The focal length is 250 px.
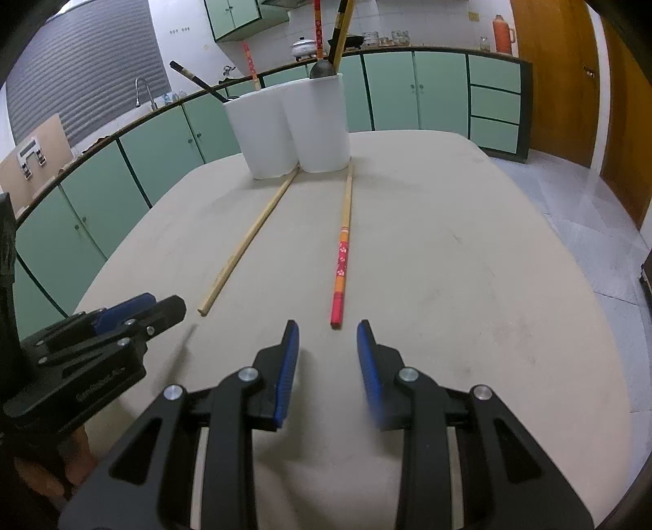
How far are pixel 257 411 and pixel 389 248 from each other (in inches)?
5.89

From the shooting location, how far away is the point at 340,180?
28.0 centimetres

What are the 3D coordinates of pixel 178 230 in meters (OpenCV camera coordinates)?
(-0.194, -0.047, 0.283)

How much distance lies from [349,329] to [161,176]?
1.640m

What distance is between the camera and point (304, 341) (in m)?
0.143

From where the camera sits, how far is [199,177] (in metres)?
0.431

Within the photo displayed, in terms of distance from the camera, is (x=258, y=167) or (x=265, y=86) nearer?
(x=258, y=167)

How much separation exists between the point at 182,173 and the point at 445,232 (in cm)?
168.5

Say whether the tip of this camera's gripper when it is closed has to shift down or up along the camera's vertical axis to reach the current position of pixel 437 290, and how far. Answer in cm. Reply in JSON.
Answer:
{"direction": "up", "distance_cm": 2.2}

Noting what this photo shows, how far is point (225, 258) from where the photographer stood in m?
0.217

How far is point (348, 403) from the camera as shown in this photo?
112mm

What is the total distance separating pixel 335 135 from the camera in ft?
0.898

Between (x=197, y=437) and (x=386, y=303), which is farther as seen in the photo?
(x=386, y=303)

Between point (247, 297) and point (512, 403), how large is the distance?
183 millimetres

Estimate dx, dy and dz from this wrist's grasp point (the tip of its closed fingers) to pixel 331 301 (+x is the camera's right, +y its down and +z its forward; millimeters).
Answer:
(1, -15, 31)

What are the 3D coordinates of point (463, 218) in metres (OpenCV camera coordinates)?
(0.119, -0.043, 0.193)

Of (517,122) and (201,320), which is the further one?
(517,122)

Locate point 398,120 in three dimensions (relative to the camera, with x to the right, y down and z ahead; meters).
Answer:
(0.524, -1.083, 1.563)

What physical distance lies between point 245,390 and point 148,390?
0.126 m

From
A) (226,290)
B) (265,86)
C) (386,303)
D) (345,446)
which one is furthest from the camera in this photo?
(265,86)

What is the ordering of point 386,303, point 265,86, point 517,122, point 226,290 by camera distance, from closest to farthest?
point 386,303 < point 226,290 < point 517,122 < point 265,86

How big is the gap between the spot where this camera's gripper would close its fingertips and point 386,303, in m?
0.043

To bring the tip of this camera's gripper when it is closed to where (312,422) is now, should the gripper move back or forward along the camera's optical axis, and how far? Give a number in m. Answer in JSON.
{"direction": "back", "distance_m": 0.022}

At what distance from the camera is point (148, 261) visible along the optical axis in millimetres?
249

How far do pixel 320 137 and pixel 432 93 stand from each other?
1.615 m

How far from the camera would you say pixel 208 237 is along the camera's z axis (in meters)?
0.251

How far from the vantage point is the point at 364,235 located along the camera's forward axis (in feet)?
0.660
